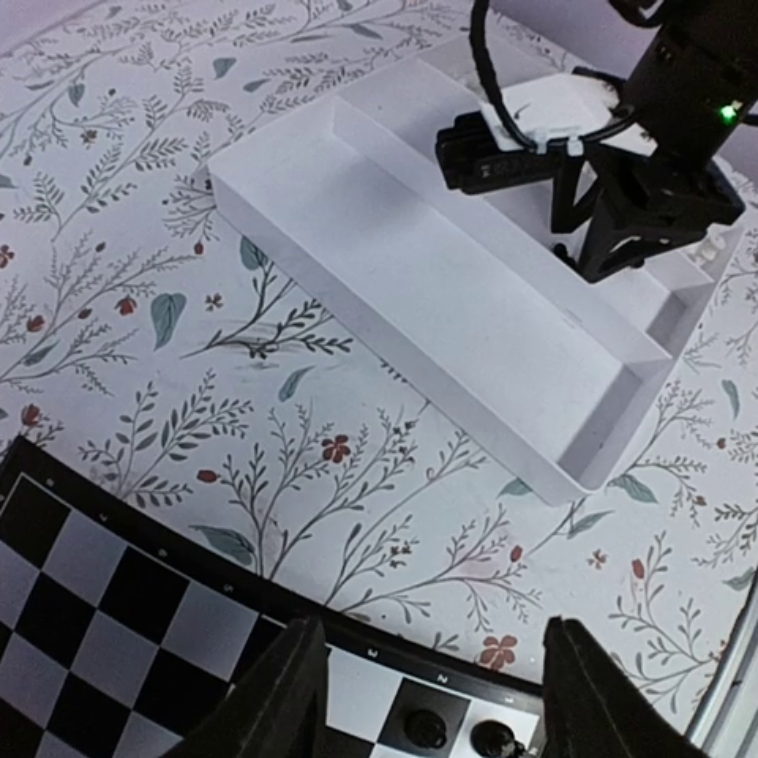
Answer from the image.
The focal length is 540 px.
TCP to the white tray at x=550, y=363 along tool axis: 205 millimetres
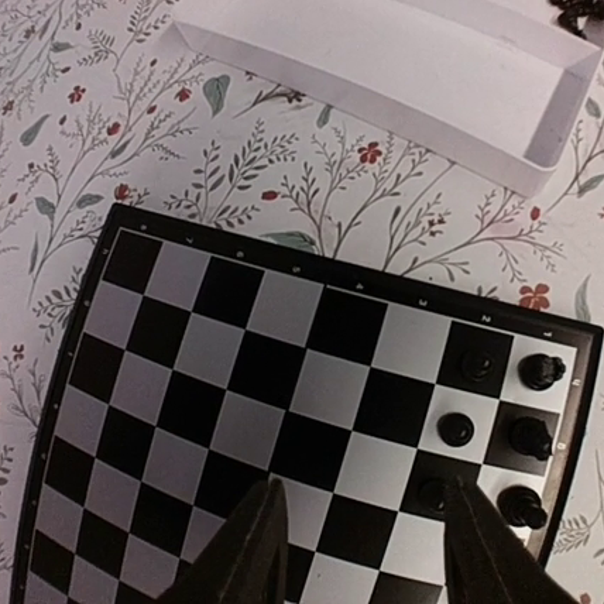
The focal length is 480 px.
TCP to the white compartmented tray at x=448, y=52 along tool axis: 255 millimetres
